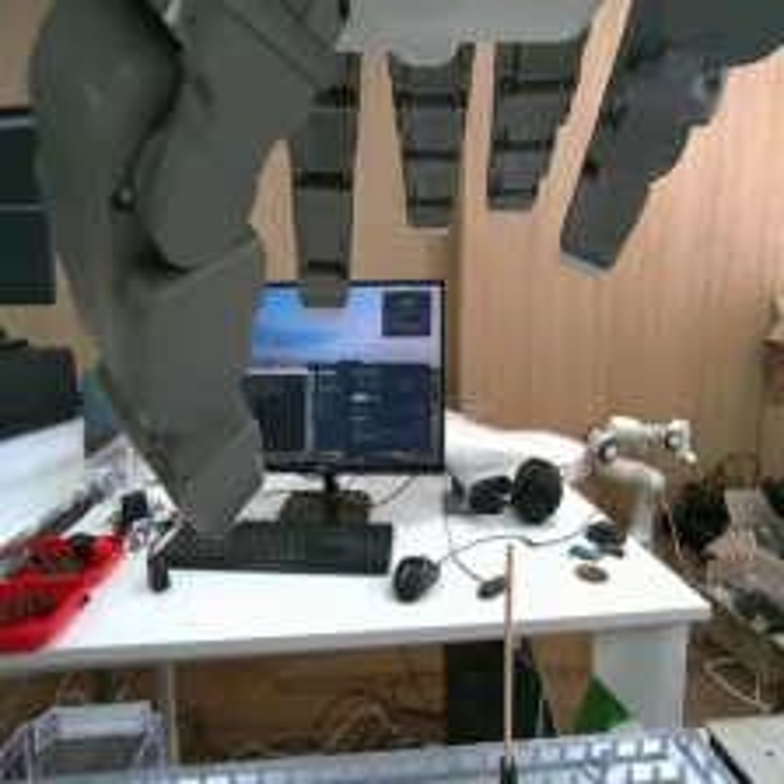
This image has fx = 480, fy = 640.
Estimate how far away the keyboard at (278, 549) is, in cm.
92.1
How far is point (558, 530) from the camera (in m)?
1.023
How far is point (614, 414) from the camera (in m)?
2.854
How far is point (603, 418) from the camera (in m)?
2.775
